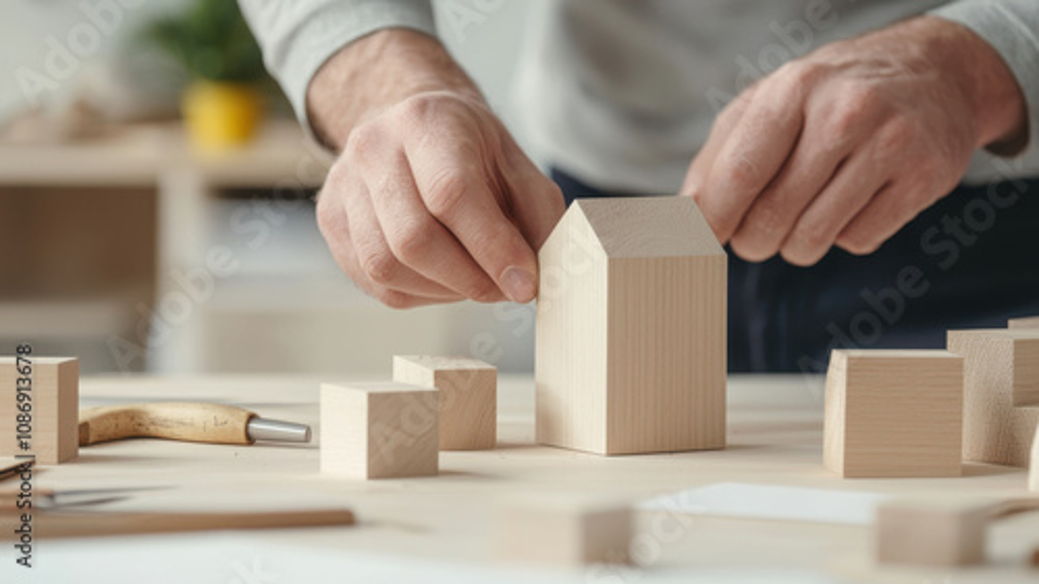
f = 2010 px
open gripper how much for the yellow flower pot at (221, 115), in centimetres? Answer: Looks like 7.7 centimetres.
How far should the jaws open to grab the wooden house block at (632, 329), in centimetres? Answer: Approximately 8.5 centimetres.
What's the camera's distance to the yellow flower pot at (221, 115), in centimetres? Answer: 201.0 centimetres from the camera.
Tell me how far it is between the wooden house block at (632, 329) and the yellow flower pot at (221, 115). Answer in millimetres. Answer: roughly 1177 millimetres
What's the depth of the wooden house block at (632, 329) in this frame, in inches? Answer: 35.6 inches from the camera.
